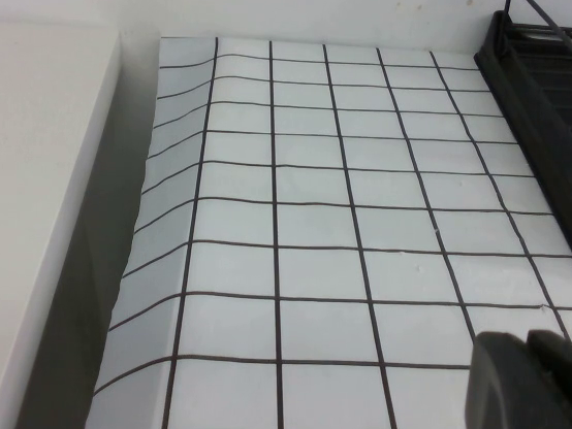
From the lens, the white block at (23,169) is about 0.40 metres away.
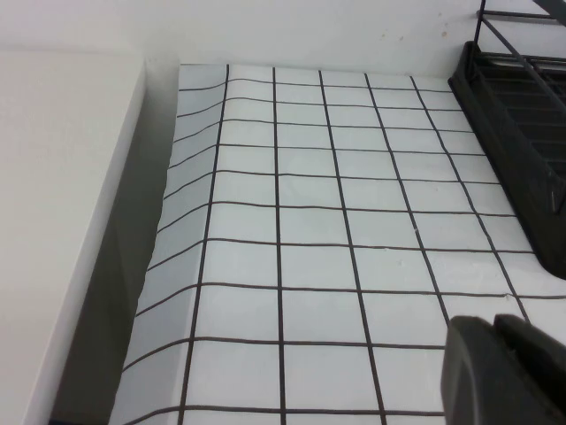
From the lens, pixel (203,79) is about 0.56 metres away.
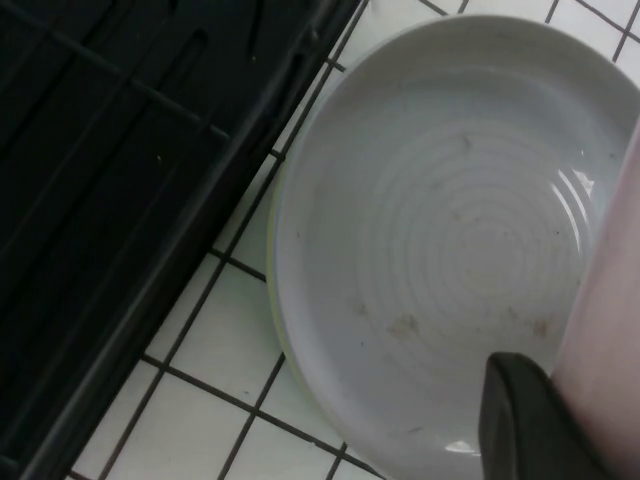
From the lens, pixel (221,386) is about 0.27 metres away.
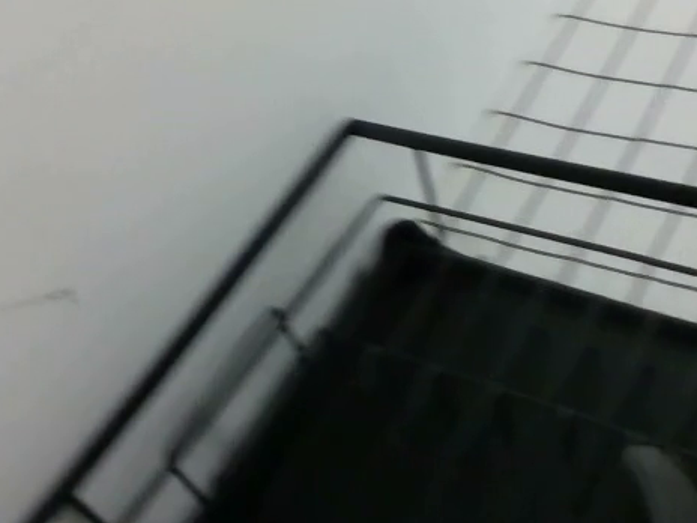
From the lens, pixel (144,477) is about 0.40 metres away.
